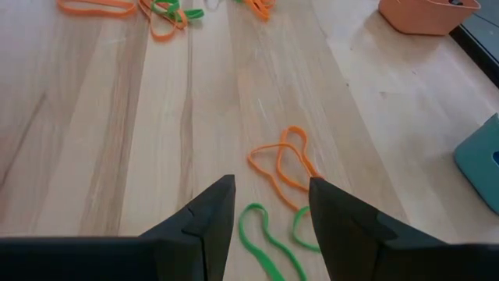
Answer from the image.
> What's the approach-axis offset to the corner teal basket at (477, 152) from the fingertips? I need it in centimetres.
Counting only the direction the gripper points, the corner teal basket at (477, 152) is ahead of the jaw tips by 13.7 centimetres.
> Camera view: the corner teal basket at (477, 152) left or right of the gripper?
Compared with the jaws, the corner teal basket at (477, 152) is off to the right.
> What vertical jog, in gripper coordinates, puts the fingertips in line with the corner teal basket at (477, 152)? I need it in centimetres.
The gripper's vertical error to the corner teal basket at (477, 152), expressed in its own frame, is 4.4 centimetres down.
